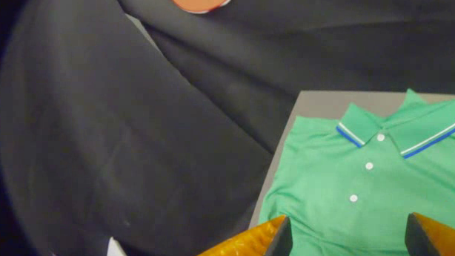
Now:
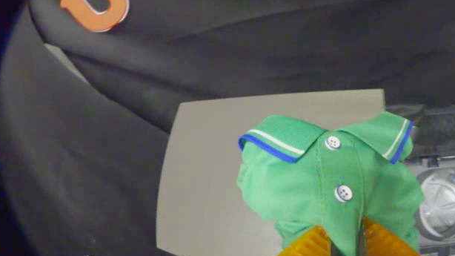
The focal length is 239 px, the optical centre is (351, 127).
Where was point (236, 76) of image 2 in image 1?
[332, 82]
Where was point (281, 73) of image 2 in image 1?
[380, 86]
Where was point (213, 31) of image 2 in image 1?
[322, 32]
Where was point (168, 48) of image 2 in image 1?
[265, 43]
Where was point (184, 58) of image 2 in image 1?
[281, 56]
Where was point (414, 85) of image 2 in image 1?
out of view
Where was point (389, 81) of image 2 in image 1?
out of view
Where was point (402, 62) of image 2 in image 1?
out of view
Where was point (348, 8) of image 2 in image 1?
out of view
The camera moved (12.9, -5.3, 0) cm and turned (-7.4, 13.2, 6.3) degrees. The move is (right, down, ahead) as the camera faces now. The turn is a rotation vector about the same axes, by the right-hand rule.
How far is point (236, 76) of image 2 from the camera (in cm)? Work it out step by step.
Match in image 1: (332, 82)
Lens distortion: too large to triangulate
Depth by eye ≈ 72.7 cm
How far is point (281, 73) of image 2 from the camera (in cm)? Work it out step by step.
Match in image 1: (380, 86)
Lens distortion: too large to triangulate
Depth by eye ≈ 75.6 cm
